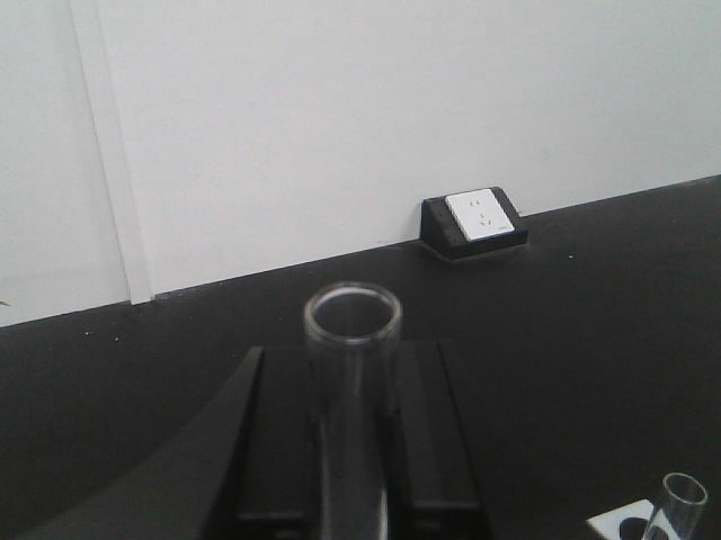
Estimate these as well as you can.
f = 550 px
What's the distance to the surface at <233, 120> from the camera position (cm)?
70.6
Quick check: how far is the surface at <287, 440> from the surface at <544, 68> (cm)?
90.3
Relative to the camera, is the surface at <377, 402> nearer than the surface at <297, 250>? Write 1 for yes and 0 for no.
1
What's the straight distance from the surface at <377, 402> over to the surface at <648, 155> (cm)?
113.1
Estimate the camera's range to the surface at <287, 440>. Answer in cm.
9.0
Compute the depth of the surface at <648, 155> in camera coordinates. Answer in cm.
105.7
